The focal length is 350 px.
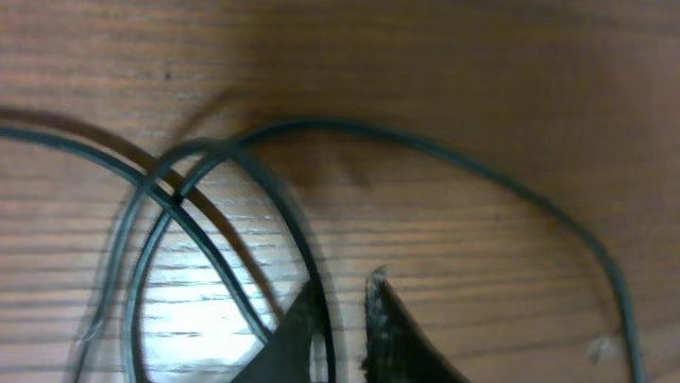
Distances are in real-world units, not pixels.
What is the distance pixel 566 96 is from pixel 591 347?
12.6 cm

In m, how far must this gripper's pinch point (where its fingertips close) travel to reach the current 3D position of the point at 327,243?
0.046

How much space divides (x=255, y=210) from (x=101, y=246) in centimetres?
5.7

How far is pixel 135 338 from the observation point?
132 millimetres

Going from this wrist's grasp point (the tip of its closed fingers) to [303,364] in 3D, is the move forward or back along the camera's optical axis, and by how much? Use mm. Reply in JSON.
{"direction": "back", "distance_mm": 23}

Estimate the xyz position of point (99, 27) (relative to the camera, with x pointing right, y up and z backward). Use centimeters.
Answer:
(-7.8, 5.3, -11.2)

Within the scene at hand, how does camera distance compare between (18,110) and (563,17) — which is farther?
(563,17)

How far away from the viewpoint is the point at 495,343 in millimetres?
162

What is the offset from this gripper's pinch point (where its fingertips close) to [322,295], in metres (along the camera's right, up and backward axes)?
(-0.006, -0.008, -0.047)

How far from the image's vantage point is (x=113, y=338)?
13.1 cm

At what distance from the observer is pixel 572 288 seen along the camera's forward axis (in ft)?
0.536

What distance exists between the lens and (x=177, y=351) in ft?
0.447

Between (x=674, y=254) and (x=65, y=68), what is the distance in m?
0.273

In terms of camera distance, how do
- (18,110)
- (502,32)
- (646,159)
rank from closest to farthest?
(18,110) < (502,32) < (646,159)

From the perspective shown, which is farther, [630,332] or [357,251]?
[630,332]

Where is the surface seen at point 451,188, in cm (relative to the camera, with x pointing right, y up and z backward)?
(4.8, 0.0, -14.3)

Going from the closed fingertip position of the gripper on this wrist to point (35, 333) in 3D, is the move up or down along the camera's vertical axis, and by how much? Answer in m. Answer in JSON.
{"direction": "down", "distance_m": 0.018}

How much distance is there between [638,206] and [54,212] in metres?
0.245

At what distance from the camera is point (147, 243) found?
127 mm

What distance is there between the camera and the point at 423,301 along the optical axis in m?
0.151

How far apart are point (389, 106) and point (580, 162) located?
0.302 ft

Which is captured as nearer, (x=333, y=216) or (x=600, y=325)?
(x=333, y=216)

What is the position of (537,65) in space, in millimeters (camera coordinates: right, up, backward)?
(82, 51, -140)

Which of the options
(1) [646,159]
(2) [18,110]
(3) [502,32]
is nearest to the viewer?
(2) [18,110]

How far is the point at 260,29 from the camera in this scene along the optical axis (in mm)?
120

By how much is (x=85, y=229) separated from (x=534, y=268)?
0.186m

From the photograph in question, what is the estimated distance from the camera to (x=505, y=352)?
164 mm
